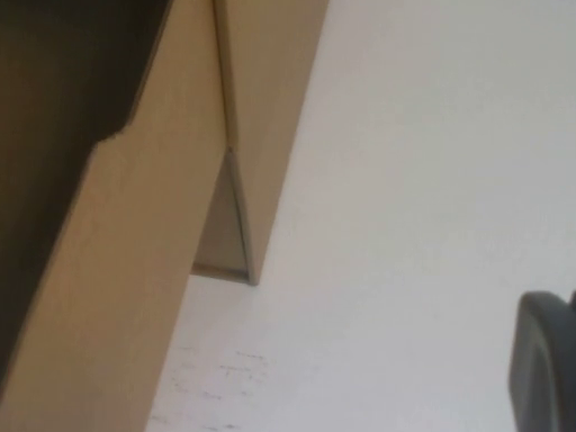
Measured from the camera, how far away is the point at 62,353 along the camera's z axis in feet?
0.604

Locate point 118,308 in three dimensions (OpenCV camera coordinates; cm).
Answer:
(-5.4, 3.0, 22.1)

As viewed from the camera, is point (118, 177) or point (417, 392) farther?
point (417, 392)

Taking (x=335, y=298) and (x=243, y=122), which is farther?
(x=335, y=298)

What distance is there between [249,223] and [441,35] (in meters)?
0.289

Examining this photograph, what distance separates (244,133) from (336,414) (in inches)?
6.95

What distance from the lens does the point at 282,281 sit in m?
0.452

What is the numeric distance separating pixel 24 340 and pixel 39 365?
1.4 cm

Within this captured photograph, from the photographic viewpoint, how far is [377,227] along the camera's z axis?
1.553 feet

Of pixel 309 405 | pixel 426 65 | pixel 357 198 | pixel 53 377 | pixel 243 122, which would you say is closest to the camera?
pixel 53 377

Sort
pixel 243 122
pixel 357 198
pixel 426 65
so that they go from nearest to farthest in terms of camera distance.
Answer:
pixel 243 122 → pixel 357 198 → pixel 426 65

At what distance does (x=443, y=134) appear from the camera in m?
0.519

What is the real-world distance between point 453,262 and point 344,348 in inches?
3.81

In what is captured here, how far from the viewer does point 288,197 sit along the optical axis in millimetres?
491

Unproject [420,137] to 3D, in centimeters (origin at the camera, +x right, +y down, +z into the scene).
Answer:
(10.1, -6.0, 51.8)

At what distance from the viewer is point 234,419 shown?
402 mm

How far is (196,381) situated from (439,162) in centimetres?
23.6

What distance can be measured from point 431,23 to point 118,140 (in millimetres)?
456

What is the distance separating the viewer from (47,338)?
17.3 centimetres

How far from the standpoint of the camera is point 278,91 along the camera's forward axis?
0.419 m

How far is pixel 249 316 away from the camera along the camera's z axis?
439mm

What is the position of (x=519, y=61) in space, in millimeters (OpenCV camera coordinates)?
(191, -128, 559)
